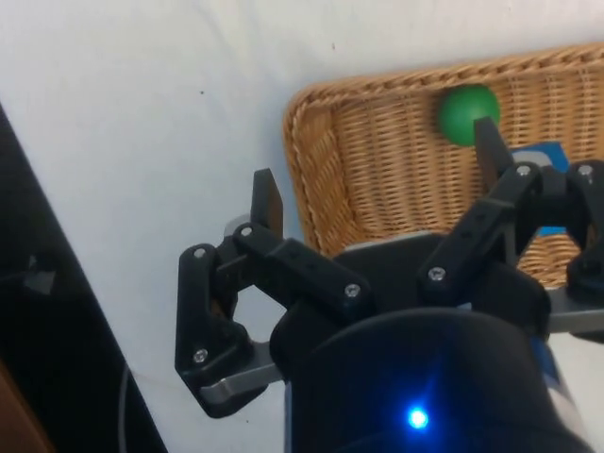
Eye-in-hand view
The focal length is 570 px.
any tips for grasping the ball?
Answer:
Center the fingers on it and close gently so it doesn't roll away.
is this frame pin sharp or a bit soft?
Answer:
a bit soft
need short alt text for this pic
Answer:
Black robot gripper over a wicker basket holding a green ball
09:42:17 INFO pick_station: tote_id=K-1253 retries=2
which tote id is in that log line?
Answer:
K-1253
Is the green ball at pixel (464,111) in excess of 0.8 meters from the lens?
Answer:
no
